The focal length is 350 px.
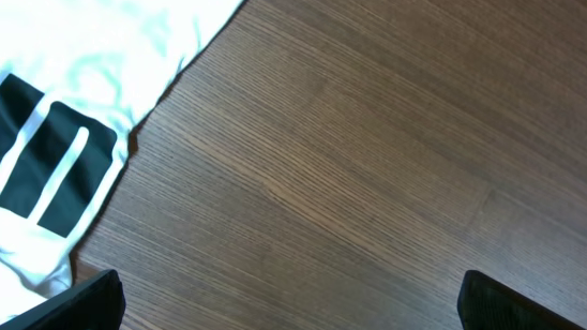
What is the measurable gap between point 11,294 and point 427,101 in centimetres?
32.2

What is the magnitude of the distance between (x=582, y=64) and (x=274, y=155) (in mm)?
283

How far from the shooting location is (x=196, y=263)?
0.252 metres

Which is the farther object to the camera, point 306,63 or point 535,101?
point 535,101

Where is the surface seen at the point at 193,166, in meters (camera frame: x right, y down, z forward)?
(-0.073, 0.001, 0.253)

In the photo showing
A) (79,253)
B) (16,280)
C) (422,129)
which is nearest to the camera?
(16,280)

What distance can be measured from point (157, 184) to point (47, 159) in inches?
2.78

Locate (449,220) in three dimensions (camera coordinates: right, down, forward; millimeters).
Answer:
(126, 45, 281)

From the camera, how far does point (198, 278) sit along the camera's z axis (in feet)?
0.826

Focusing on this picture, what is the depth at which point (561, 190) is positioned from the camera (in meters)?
0.296

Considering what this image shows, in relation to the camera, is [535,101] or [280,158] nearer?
[280,158]

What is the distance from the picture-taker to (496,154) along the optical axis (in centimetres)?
28.8

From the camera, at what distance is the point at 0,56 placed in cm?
22.0

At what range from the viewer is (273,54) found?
264 mm

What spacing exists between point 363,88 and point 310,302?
170 mm

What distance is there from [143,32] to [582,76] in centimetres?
36.4

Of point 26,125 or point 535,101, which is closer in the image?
point 26,125

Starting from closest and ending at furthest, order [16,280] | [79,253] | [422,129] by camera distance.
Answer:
[16,280]
[79,253]
[422,129]

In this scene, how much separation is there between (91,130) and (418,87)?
24.4 cm

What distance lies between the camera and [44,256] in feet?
0.737

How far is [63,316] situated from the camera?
71 millimetres

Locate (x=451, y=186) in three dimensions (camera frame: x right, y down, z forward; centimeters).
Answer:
(12.8, 1.8, 28.2)

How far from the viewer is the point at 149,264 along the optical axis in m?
0.247
